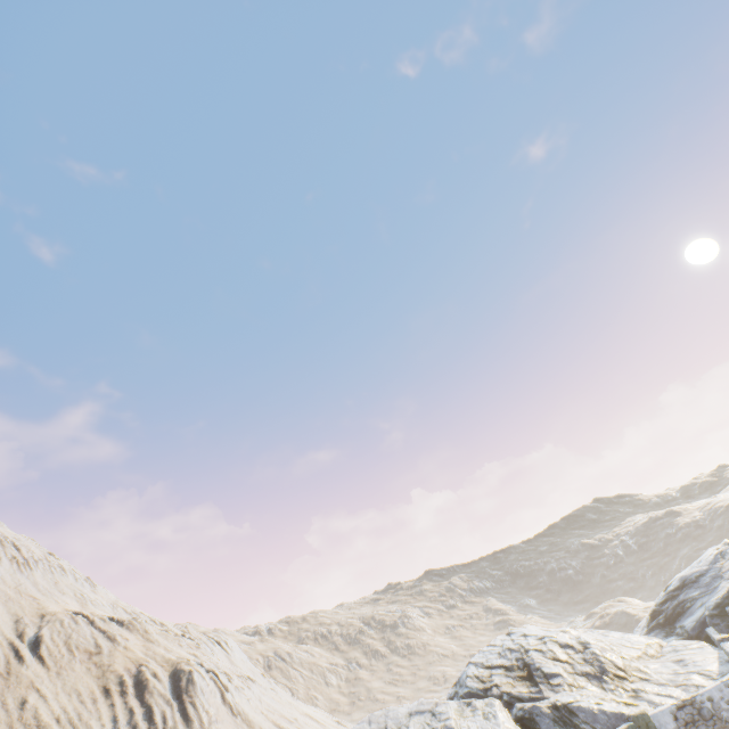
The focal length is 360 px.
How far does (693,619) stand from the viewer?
27.3 metres

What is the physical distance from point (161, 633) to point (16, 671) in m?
14.9

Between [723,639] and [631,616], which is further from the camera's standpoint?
[631,616]

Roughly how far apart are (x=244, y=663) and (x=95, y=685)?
41.1 m

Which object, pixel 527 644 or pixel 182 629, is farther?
pixel 182 629

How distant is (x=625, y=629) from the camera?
228 ft

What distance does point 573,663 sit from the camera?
22.7 metres

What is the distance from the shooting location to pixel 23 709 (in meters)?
28.5

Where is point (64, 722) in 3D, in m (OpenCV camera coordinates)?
(-23.21, 27.70, 28.19)

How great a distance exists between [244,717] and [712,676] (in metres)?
36.5

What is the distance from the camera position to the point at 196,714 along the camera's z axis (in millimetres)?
31562

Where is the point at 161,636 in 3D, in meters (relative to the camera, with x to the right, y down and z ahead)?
(-24.47, 32.70, 43.88)

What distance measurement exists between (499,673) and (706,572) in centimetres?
2090

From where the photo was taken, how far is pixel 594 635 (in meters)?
29.6

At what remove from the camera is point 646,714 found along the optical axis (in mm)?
14695

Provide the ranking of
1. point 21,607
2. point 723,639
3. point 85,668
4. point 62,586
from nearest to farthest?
point 723,639, point 85,668, point 21,607, point 62,586

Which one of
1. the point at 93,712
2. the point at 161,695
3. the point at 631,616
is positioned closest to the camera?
the point at 93,712

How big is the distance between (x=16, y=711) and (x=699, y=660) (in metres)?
48.0

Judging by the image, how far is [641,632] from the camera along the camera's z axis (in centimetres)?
3556

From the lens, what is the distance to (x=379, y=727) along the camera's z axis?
19.4m

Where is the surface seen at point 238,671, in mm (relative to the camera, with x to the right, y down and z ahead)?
(-16089, 39241, 46594)

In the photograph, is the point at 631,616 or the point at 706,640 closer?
the point at 706,640

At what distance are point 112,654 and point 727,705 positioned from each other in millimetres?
49305
